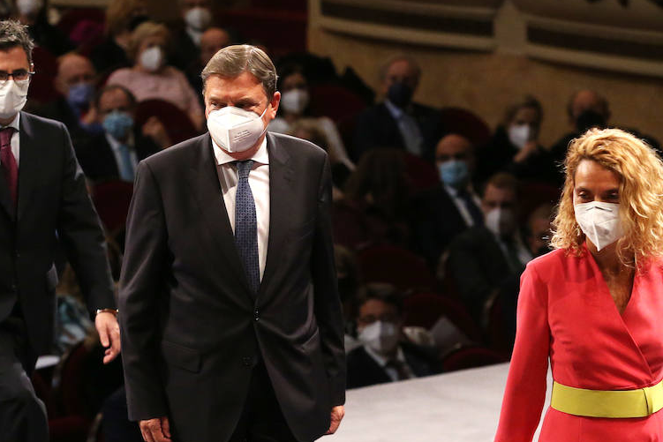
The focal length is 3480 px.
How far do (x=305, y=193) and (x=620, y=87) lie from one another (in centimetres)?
1251

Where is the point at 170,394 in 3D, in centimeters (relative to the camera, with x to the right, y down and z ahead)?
(-31, 33, 661)

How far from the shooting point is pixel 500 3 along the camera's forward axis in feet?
65.4

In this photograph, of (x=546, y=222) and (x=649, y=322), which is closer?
(x=649, y=322)

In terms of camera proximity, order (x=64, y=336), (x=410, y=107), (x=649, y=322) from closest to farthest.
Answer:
(x=649, y=322)
(x=64, y=336)
(x=410, y=107)

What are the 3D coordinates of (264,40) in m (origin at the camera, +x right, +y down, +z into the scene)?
(-0.44, -1.20, 23.03)

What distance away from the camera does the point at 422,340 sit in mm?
12298

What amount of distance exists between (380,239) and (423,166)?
145cm

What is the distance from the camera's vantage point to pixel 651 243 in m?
5.99

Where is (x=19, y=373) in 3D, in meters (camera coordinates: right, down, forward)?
(-0.72, 0.35, 7.99)

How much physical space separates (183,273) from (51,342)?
1718 millimetres

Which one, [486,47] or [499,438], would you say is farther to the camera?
[486,47]

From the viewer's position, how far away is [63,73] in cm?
1631

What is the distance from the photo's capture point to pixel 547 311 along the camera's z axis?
20.2 ft

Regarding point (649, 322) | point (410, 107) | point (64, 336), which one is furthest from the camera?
point (410, 107)

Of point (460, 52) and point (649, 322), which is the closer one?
point (649, 322)

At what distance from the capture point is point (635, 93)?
18929 millimetres

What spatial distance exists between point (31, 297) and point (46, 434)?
0.33m

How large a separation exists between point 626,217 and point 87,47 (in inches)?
527

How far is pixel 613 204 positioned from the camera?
595cm

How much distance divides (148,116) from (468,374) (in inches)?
180

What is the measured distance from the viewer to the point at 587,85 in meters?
19.3

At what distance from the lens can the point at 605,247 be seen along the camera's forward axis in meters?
6.09
